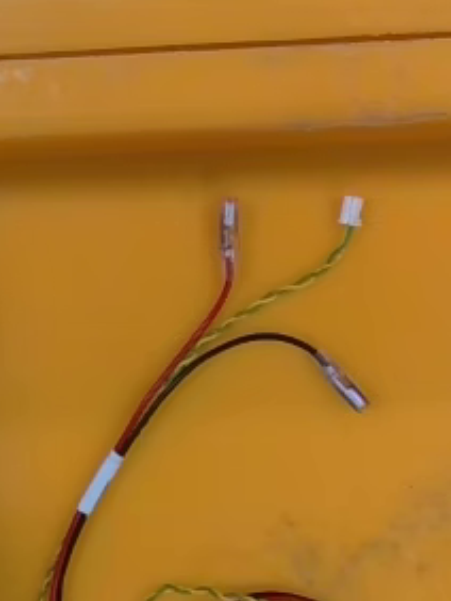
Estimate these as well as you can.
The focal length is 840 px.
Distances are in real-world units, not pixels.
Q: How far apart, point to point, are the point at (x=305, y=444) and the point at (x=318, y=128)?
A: Approx. 11.0 centimetres.
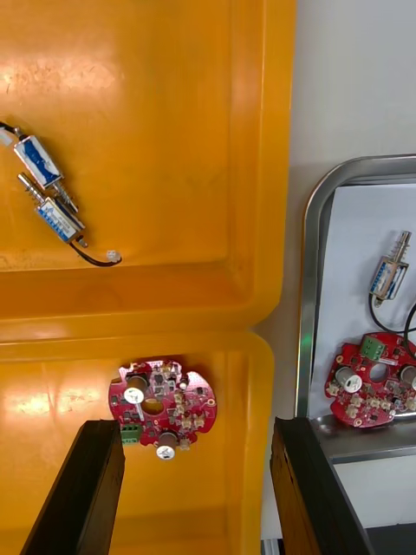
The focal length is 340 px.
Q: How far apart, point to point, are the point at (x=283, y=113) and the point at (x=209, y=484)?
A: Approx. 33.4 centimetres.
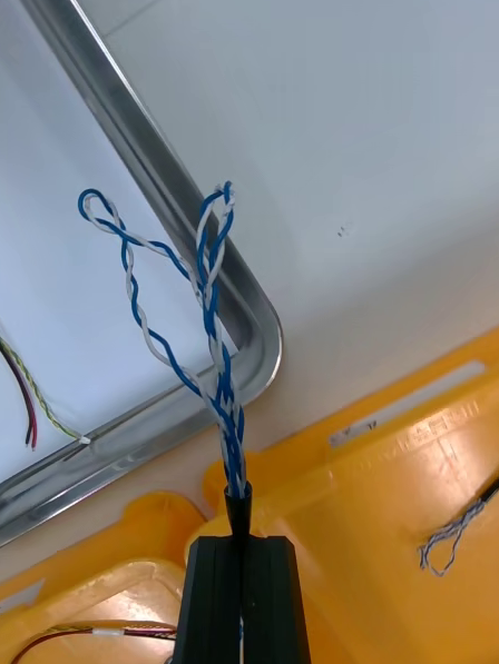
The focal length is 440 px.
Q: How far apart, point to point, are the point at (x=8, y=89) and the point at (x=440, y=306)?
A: Approx. 25.6 centimetres.
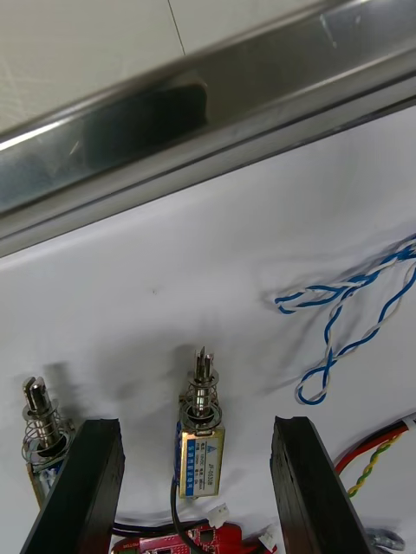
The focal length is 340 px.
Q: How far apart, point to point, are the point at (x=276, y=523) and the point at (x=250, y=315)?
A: Approx. 10.6 centimetres.
